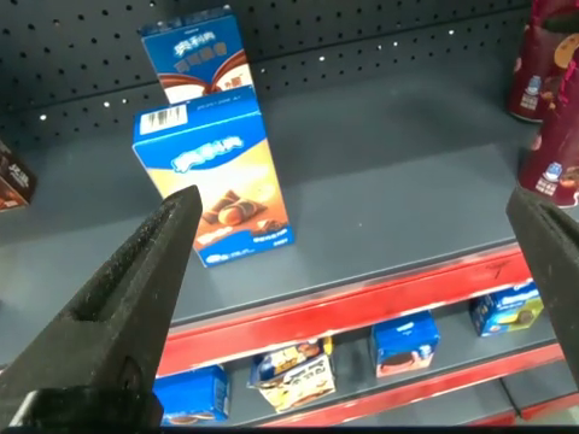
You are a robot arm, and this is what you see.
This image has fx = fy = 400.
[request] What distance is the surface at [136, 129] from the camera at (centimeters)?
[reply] About 26.8 cm from the camera.
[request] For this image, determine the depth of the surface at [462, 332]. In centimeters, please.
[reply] About 70.3 cm from the camera.
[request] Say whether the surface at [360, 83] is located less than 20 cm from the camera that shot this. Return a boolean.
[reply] false
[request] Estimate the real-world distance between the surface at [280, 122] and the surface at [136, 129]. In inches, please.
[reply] About 10.0 in, straight-line.
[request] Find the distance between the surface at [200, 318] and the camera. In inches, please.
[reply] Estimated at 13.5 in.
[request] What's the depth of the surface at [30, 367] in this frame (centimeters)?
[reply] Approximately 7.2 cm.
